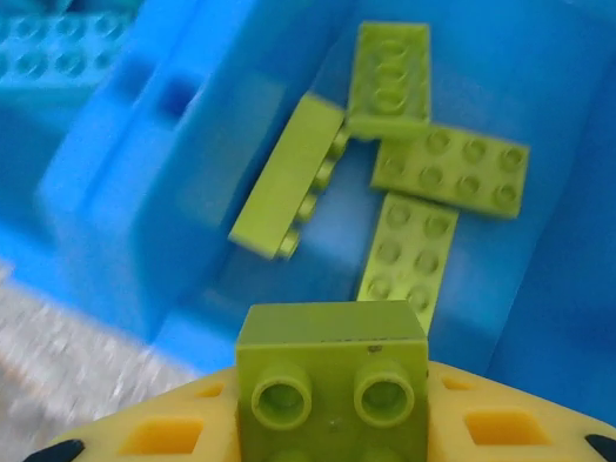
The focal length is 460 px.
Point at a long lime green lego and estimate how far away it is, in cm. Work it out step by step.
Location: (389, 95)
Edge pixels: (353, 80), (429, 80)
Size in the image = 429 - 353 = 76 px
Real size ≈ 3.1 cm
Distance = focal length * real size / size in the image = 460 * 3.1 / 76 = 18.8 cm
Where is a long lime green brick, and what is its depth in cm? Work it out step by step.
Location: (332, 419)
Edge pixels: (239, 398), (427, 398)
Size in the image = 427 - 239 = 188 px
Real size ≈ 3.1 cm
Distance = focal length * real size / size in the image = 460 * 3.1 / 188 = 7.6 cm
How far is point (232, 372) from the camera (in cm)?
8.7
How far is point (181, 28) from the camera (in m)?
0.102
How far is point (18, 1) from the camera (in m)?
0.194
